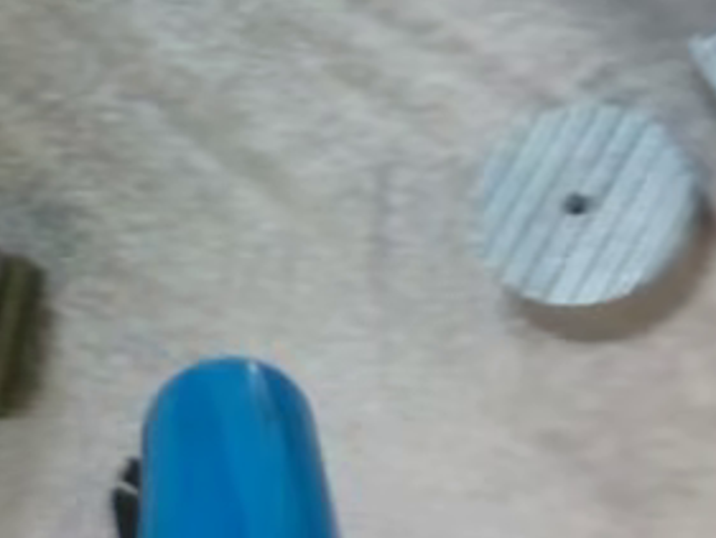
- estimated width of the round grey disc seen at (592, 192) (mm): 48
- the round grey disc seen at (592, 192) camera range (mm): 355
